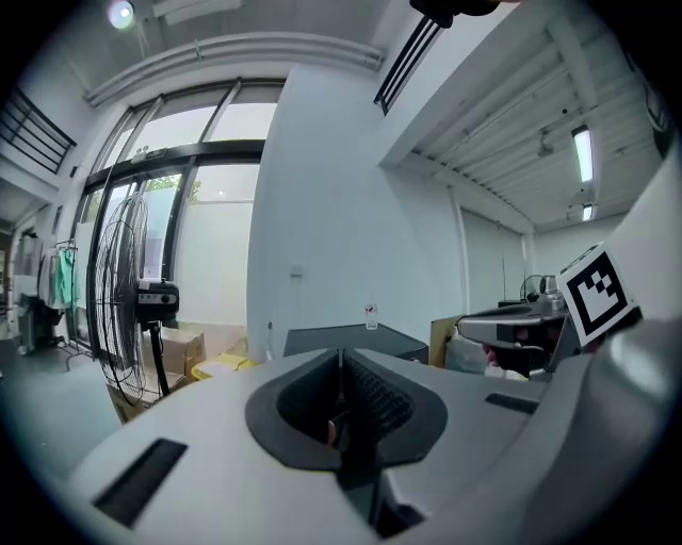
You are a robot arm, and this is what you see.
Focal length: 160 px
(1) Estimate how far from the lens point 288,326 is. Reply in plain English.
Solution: From the lens, point 288,326 is about 1227 mm away.
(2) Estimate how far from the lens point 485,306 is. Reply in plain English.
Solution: From the lens, point 485,306 is about 2082 mm away.
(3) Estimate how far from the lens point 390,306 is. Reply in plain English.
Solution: From the lens, point 390,306 is about 1481 mm away.
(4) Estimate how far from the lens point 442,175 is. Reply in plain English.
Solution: From the lens, point 442,175 is about 1815 mm away.
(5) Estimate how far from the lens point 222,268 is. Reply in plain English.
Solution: From the lens, point 222,268 is about 1395 mm away.
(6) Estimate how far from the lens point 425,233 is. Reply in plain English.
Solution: From the lens, point 425,233 is about 1707 mm away.
